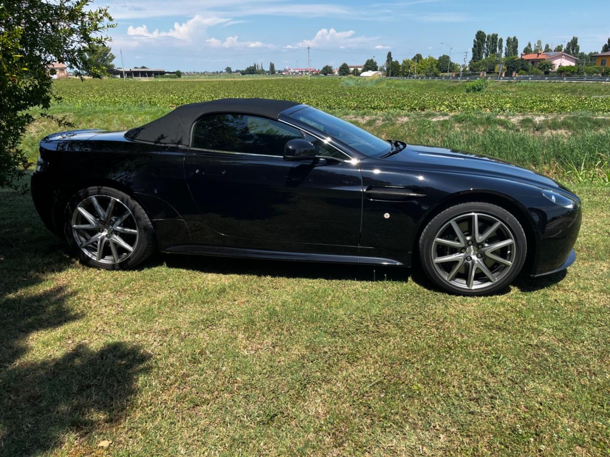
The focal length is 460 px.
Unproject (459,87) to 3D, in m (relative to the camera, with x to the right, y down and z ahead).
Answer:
(16.05, -14.66, 47.50)

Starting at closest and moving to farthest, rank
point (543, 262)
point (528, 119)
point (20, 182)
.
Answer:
point (543, 262) < point (20, 182) < point (528, 119)

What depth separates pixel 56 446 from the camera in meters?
2.19

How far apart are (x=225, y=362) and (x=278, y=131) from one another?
1.96 m

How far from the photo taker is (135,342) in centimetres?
308

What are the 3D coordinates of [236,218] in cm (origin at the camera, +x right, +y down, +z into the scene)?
(-59, -9, 392)

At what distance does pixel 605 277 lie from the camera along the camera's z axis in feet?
13.2

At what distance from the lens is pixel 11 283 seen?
3846 mm

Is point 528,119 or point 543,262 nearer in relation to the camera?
point 543,262

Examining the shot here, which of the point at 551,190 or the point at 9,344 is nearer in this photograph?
the point at 9,344

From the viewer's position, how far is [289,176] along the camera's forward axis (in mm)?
3742

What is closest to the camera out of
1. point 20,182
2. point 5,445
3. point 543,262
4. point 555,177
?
point 5,445

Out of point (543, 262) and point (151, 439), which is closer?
point (151, 439)

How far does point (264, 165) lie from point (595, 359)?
106 inches

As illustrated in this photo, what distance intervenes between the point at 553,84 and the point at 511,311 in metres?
47.2

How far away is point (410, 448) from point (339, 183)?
2069 mm

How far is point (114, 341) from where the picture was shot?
10.1ft

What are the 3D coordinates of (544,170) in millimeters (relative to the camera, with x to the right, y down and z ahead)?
(4794, -1169, 9164)

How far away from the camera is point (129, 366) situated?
281 cm

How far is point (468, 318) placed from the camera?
11.1 ft

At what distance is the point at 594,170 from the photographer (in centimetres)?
890

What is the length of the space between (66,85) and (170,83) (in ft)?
40.3

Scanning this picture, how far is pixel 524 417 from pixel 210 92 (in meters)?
37.4
